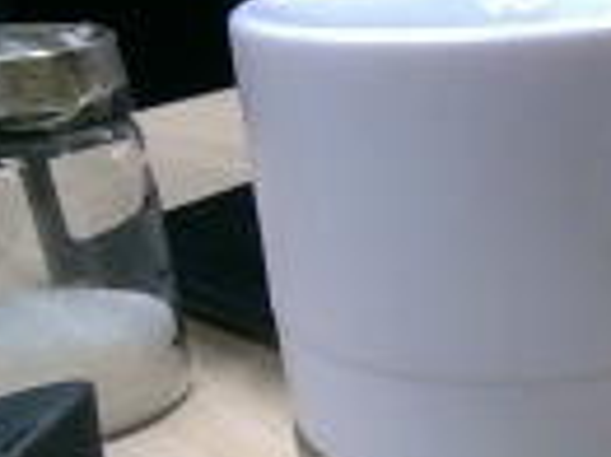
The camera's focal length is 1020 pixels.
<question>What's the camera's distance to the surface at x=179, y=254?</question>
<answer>0.434 m.</answer>
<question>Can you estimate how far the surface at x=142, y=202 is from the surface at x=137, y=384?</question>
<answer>0.057 m.</answer>
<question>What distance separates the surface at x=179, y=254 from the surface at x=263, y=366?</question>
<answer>0.092 m.</answer>
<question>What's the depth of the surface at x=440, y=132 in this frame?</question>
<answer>0.103 m.</answer>
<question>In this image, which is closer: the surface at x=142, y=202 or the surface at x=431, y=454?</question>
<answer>The surface at x=431, y=454.</answer>
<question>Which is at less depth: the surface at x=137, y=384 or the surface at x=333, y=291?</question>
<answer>The surface at x=333, y=291.</answer>
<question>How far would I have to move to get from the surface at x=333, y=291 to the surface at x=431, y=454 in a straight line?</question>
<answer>0.022 m.</answer>
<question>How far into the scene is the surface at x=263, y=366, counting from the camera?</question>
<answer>0.358 m.</answer>
